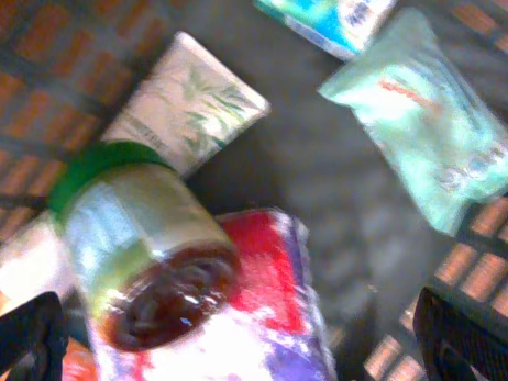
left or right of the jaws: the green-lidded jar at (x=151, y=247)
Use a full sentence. Aligning the TCP with the green-lidded jar at (x=151, y=247) requires a shift to the left.
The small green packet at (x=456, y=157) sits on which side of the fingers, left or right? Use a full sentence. With respect to the fingers, the small green packet at (x=456, y=157) is located on the right.
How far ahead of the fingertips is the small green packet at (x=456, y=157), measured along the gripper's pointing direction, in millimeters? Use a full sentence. The small green packet at (x=456, y=157) lies ahead of the gripper tips, along the gripper axis, by 114mm.
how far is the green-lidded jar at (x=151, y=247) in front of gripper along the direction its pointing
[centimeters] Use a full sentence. Along the gripper's pointing direction, the green-lidded jar at (x=151, y=247) lies ahead of the fingertips by 3.9cm.
